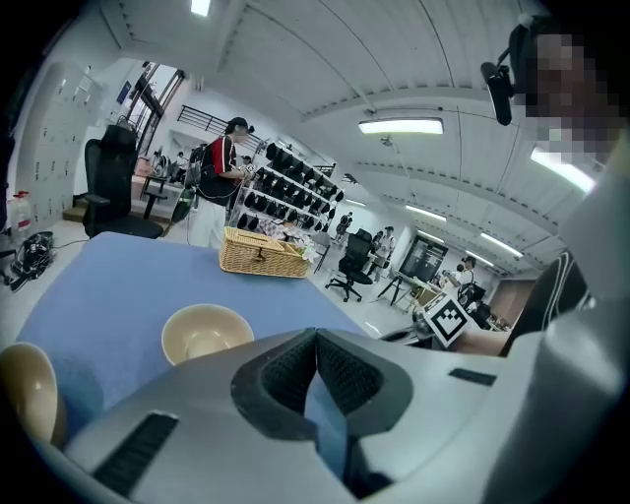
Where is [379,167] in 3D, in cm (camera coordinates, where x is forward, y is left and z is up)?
(320.0, -163.2, 216.2)

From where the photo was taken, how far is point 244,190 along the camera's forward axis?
7.554ft

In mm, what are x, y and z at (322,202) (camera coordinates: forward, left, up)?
(3123, -192, 1147)

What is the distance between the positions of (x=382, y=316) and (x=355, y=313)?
61.4 centimetres

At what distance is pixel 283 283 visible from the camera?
1.565 ft

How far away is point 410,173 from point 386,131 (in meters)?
1.577

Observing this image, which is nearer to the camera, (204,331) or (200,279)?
(204,331)

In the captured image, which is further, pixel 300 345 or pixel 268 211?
pixel 268 211

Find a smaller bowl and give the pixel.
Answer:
(24, 394)

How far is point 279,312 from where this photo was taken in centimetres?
33.9

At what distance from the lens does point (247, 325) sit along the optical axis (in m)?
0.200

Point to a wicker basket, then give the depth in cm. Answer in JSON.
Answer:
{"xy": [261, 253], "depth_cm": 42.4}

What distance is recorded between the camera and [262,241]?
1.468 ft

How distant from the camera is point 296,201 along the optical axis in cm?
279.5

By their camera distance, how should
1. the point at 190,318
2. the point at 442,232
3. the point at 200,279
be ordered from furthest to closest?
1. the point at 442,232
2. the point at 200,279
3. the point at 190,318

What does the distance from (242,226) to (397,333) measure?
2.600 metres

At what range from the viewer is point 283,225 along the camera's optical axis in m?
2.359

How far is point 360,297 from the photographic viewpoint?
2597 mm

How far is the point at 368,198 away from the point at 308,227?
116.35 inches
